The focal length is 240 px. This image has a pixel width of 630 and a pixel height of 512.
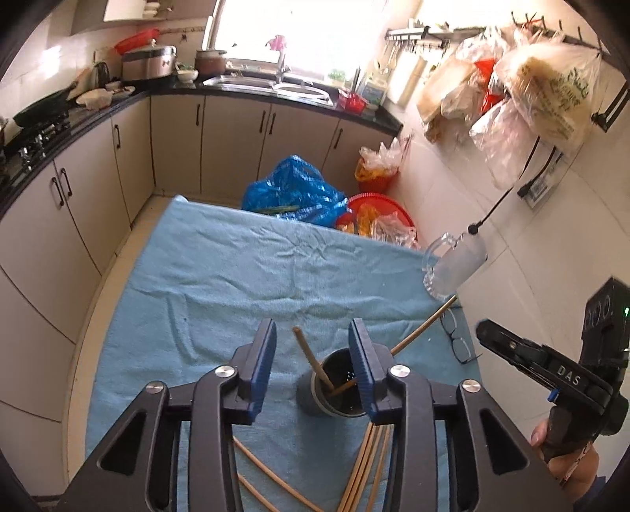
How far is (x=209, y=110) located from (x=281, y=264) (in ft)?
3.68

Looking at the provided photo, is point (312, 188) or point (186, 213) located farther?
point (312, 188)

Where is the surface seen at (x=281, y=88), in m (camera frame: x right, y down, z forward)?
(-0.191, -1.053, 1.178)

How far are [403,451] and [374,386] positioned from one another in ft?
0.09

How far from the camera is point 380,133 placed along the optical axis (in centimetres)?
117.7

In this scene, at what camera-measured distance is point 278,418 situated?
273 mm

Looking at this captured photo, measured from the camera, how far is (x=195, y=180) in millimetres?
1371

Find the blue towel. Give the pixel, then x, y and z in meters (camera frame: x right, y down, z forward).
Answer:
[244,276], at (-0.117, 0.023, 0.401)

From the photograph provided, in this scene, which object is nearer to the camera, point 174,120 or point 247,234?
point 247,234

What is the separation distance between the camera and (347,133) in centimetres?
118.3

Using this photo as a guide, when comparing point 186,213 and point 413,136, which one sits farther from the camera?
point 413,136

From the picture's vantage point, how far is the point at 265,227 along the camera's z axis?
1.600 feet

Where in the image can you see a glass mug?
[453, 263]

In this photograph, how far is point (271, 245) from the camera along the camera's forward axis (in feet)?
1.51

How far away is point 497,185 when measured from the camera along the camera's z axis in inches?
19.47

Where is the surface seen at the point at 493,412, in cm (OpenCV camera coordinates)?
(5.5, 4.6, 4.7)

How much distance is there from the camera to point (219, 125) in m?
1.10

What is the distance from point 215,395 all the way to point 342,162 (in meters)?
1.42

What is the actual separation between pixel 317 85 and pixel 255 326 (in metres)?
1.65

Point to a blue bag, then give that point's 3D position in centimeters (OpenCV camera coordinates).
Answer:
[295,188], at (-6.1, -25.5, 81.1)

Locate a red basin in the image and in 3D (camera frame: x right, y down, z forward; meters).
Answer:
[378, 217], at (0.260, -0.181, 0.931)

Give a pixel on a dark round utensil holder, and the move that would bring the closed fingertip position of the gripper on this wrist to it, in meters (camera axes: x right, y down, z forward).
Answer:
[338,394], offset (0.031, 0.121, 0.126)
